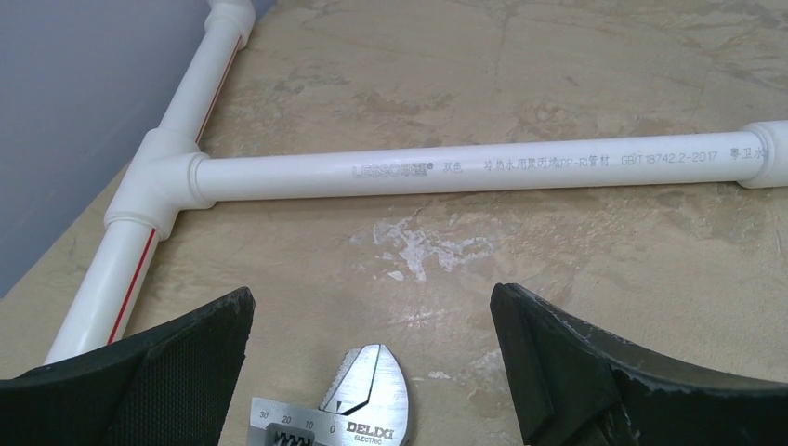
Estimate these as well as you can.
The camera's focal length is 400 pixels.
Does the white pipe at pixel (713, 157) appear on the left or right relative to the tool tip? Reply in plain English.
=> The lateral correction needed for the white pipe at pixel (713, 157) is to the right.
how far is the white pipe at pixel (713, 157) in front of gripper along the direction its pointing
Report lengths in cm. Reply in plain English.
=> In the gripper's forward direction, the gap from the tips to the white pipe at pixel (713, 157) measures 7.5 cm.
